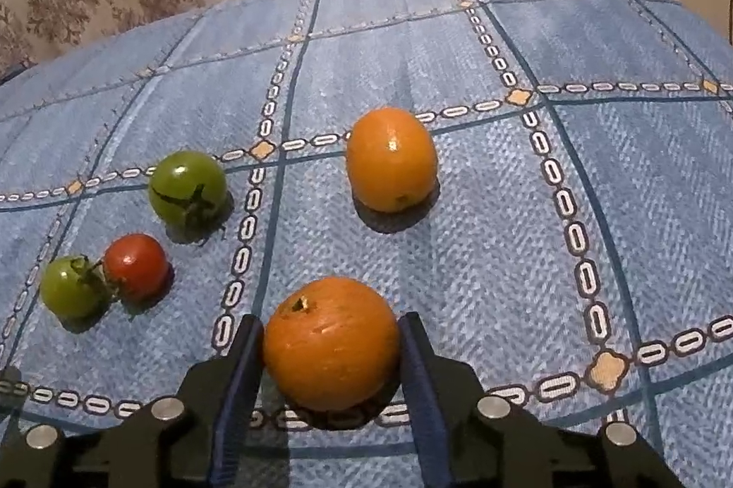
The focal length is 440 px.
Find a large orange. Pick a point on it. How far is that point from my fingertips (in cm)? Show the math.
Where the fingertips would meet: at (334, 334), depth ~ 12.9 cm
Large orange: at (329, 341), depth ~ 10.4 cm
Ahead = object depth - fingertip depth = 10.4 - 12.9 = -2.5 cm
Right of the fingertips ~ -0.1 cm
Down from the fingertips ~ -0.5 cm
Total distance = sqrt(ahead**2 + right**2 + down**2) = sqrt((-2.5)**2 + (-0.1)**2 + (-0.5)**2) = 2.6 cm
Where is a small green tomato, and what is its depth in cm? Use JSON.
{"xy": [73, 287], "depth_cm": 15.1}
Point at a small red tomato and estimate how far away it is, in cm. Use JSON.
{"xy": [136, 265], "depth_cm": 15.3}
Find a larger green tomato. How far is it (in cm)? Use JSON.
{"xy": [187, 189], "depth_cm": 16.8}
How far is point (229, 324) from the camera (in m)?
0.148
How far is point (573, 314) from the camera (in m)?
0.116
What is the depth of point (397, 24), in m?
0.273
